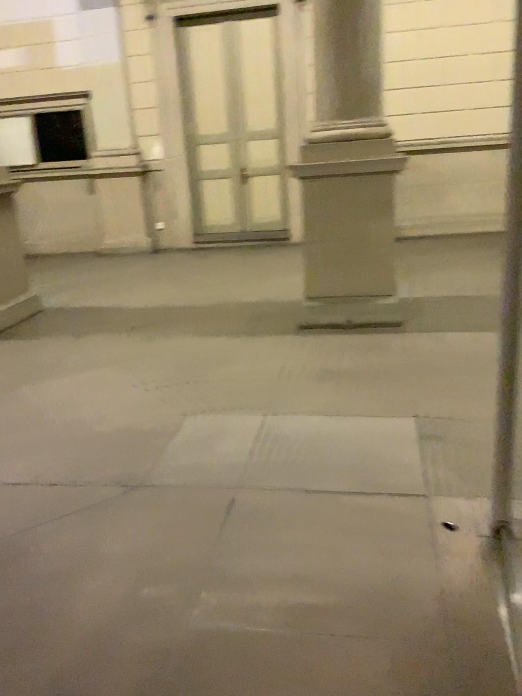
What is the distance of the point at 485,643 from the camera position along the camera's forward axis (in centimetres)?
203

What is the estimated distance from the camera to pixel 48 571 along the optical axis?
252 cm

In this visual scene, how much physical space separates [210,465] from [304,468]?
47 centimetres

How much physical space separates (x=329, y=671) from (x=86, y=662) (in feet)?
2.48

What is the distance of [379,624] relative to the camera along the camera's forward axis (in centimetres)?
215

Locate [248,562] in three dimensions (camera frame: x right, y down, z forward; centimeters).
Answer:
(-5, 82, 251)

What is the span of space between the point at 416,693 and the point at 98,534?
56.4 inches

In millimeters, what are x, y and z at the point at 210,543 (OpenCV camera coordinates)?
(-201, 785, 2648)

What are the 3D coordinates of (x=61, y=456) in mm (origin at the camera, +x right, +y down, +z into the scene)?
(-1064, 577, 3499)

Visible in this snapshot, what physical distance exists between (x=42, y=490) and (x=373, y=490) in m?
1.56

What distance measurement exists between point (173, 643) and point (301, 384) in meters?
2.34

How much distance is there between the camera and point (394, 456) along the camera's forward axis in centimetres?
326

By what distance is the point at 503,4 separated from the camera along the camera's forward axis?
2815mm

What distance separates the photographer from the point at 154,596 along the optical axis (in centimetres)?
235

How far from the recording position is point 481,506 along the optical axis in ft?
9.12

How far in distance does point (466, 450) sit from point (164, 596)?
5.56 ft

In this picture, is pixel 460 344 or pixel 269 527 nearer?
pixel 269 527

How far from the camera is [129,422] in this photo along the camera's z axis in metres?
3.89

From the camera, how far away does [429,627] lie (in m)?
2.11
